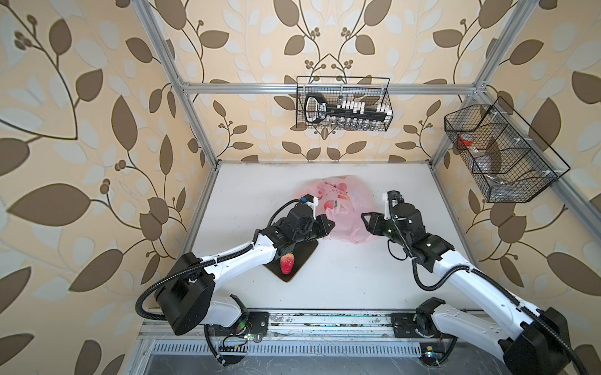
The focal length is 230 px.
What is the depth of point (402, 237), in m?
0.578
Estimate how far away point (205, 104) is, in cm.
101.5
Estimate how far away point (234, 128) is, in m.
1.114
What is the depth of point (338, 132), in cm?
112.6
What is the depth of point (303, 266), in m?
0.873
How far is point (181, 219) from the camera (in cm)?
98.3
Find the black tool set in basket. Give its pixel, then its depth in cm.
(317, 109), 86.0 cm
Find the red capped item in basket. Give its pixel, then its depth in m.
(467, 138), 0.892 m
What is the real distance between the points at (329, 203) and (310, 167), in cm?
33.9
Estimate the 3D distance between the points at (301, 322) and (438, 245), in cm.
50.4
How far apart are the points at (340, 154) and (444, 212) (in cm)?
56.7
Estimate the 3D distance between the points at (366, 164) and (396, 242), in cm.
64.1
